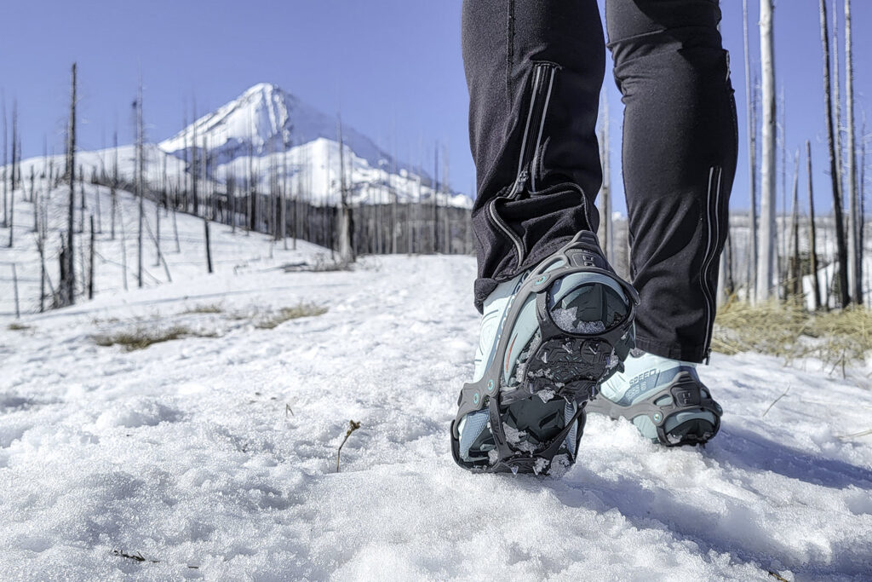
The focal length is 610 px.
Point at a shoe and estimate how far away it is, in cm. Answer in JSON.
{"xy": [543, 360], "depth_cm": 61.6}
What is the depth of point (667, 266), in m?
0.92
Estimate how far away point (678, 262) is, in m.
0.91
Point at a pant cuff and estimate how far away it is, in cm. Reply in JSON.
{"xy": [671, 350], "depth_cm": 89.8}
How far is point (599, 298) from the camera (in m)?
0.59
